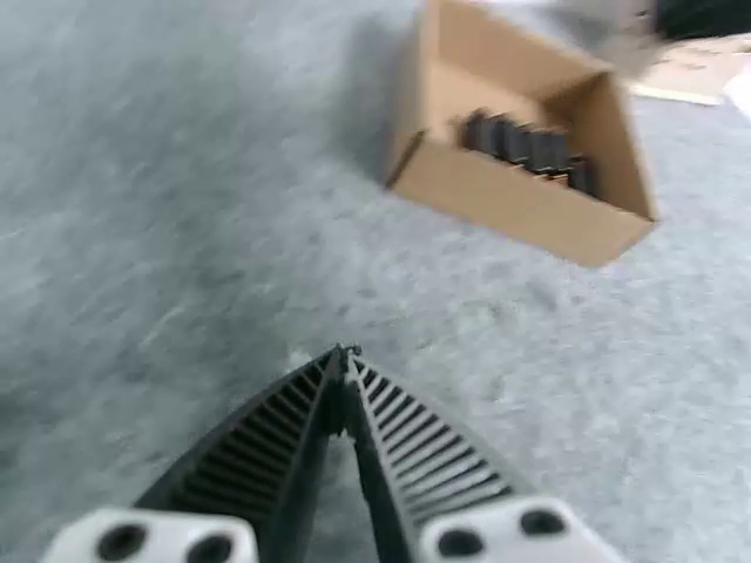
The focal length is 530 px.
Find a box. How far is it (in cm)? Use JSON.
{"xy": [471, 61], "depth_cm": 39.3}
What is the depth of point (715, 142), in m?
0.510
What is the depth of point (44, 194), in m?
0.230
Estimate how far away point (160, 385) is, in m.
0.207
